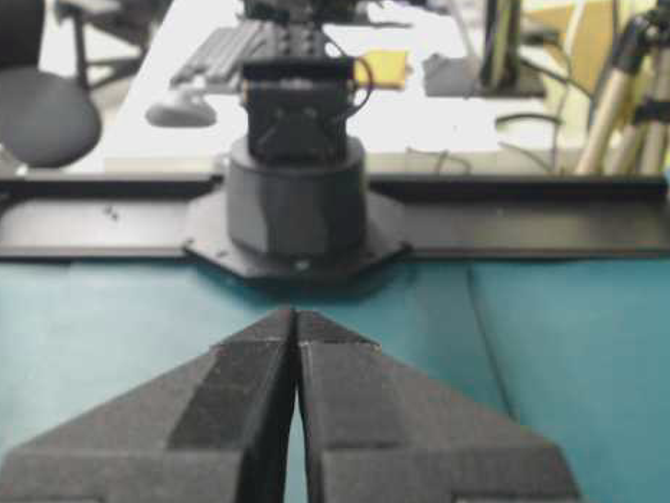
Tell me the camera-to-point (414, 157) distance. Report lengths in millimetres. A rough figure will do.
The camera sees point (414, 157) at a depth of 1073mm.
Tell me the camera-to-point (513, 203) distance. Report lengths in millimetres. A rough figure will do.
The camera sees point (513, 203) at a depth of 783mm.
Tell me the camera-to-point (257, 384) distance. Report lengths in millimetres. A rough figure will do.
The camera sees point (257, 384) at a depth of 114mm.
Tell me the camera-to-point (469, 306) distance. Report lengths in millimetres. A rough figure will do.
The camera sees point (469, 306) at a depth of 636mm.
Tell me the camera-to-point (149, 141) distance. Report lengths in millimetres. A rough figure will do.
The camera sees point (149, 141) at a depth of 1083mm.
